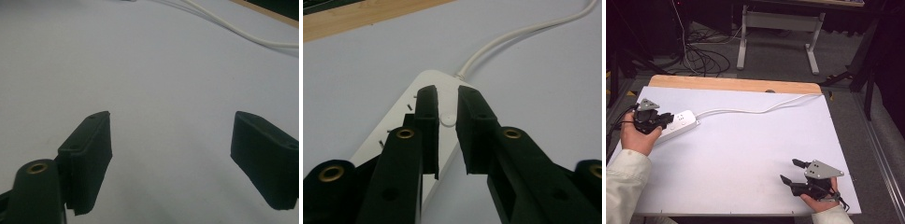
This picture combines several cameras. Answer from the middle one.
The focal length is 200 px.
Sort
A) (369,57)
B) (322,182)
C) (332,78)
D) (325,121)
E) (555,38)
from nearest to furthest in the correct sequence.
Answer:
1. (322,182)
2. (325,121)
3. (332,78)
4. (369,57)
5. (555,38)

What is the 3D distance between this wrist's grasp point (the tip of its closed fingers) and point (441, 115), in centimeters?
6.9

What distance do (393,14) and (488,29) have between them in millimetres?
156

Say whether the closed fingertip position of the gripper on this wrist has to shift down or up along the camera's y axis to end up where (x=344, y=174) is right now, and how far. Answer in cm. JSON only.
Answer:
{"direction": "down", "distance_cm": 1.7}

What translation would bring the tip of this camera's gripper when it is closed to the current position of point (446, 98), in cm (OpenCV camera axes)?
(-0.5, -1.5, 7.9)

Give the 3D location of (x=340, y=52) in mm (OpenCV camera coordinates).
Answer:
(-148, -79, 255)

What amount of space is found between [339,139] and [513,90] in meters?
0.20

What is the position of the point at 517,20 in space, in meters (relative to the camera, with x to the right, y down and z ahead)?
(0.098, -0.141, 0.319)

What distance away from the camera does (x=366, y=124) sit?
0.668 feet

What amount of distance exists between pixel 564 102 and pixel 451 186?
16.2 cm

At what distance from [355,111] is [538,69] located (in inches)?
8.99

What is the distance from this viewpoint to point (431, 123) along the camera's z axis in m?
0.08

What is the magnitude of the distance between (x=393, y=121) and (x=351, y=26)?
22.5cm

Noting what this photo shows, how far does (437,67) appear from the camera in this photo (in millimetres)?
254

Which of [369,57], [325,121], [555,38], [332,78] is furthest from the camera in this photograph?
[555,38]

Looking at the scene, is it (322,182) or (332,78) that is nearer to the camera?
(322,182)

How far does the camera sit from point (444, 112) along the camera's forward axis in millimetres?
183

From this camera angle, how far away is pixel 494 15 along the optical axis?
1.059 ft

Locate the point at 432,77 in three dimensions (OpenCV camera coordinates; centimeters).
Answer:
(-2.1, -3.4, 20.3)

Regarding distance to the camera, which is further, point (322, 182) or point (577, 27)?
point (577, 27)

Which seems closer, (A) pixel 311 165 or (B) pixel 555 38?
(A) pixel 311 165

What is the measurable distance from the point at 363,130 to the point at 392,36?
0.485ft

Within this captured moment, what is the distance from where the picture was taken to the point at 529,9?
33.8cm

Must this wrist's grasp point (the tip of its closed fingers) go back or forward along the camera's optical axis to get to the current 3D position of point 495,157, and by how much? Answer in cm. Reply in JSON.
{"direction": "back", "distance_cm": 3.2}

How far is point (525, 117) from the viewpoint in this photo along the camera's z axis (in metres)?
0.23

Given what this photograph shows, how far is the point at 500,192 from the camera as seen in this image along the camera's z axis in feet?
0.24

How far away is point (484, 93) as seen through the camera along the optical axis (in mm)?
241
